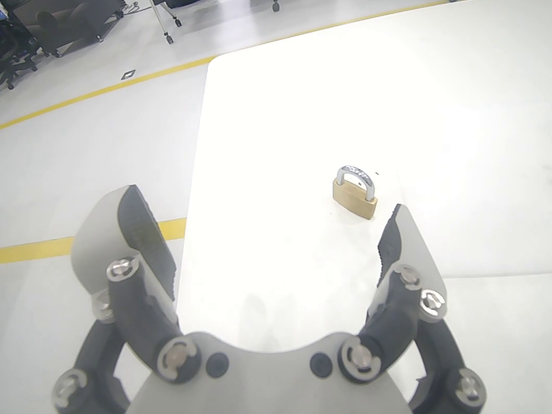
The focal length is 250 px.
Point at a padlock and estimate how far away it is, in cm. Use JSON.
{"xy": [356, 199], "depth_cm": 23.3}
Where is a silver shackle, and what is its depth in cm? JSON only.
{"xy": [344, 170], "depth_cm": 21.6}
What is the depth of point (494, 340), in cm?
17.5
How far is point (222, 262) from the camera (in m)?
0.253
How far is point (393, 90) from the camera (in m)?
0.331
